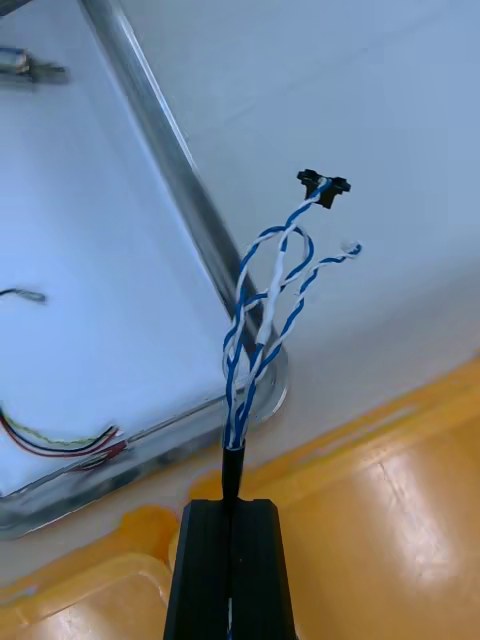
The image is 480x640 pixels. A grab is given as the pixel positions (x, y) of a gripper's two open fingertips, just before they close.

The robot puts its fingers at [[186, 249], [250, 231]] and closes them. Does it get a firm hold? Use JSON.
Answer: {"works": true}

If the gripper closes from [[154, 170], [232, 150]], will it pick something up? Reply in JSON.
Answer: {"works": false, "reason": "slips"}

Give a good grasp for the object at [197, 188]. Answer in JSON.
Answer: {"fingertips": [[186, 240], [239, 219]]}

